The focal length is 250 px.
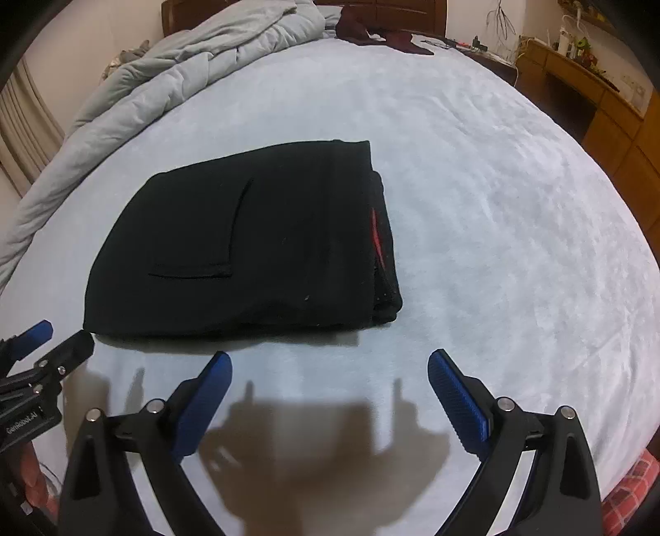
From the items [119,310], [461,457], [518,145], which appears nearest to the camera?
[461,457]

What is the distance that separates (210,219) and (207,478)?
0.217 m

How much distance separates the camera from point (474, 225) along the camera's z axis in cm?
22.8

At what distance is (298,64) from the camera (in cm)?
58.7

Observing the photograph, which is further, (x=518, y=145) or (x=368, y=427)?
(x=518, y=145)

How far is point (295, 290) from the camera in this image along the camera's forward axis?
0.155 metres

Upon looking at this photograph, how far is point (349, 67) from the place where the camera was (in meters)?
0.535

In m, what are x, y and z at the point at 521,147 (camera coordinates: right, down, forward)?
(0.335, -0.232, 0.304)

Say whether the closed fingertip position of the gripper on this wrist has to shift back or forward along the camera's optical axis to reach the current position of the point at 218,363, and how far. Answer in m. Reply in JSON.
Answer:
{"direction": "back", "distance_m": 0.027}

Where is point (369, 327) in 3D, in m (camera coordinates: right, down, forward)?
(0.030, 0.035, 0.187)

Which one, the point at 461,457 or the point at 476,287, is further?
the point at 476,287

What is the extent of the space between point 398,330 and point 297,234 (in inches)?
4.03

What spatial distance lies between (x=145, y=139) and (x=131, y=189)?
0.806 ft

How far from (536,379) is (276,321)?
218 millimetres

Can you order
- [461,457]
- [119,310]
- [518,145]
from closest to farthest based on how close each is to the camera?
[461,457], [119,310], [518,145]

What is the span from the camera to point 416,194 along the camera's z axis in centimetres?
25.2

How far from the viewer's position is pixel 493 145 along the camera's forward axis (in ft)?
1.002

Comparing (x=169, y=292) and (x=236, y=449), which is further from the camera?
(x=169, y=292)

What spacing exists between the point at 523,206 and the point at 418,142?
171 millimetres

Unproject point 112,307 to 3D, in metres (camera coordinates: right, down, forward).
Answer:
(-0.209, 0.026, 0.176)

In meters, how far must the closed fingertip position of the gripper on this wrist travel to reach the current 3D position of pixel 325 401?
0.059

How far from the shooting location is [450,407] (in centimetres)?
8.5

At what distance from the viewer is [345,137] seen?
32.5cm

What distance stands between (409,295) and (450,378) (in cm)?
11.3

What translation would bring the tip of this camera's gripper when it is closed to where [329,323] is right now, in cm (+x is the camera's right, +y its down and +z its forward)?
(-0.1, -1.0, 2.7)

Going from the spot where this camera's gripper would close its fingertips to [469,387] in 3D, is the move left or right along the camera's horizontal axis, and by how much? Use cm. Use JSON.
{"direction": "right", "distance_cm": 5.1}

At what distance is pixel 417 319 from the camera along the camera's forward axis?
0.186 meters
